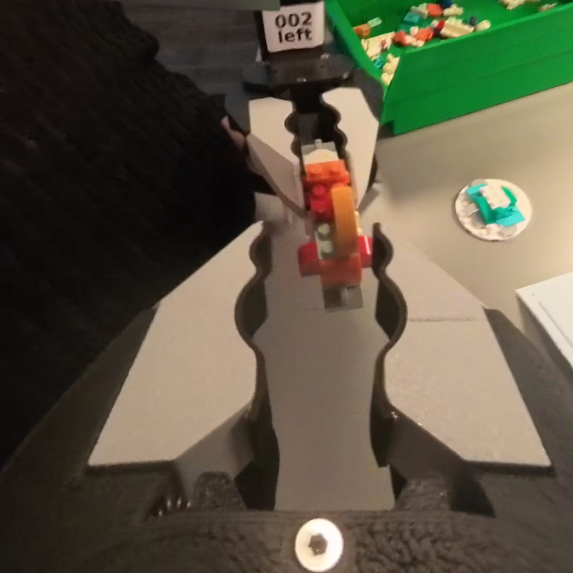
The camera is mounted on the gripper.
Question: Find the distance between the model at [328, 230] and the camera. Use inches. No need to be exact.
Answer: 6 in

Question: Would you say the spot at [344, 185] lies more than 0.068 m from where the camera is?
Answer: yes

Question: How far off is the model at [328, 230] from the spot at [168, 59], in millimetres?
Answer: 1847 mm

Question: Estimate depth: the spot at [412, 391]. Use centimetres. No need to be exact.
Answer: 7 cm

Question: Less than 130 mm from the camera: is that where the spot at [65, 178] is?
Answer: no

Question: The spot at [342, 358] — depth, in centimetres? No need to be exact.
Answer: 32 cm

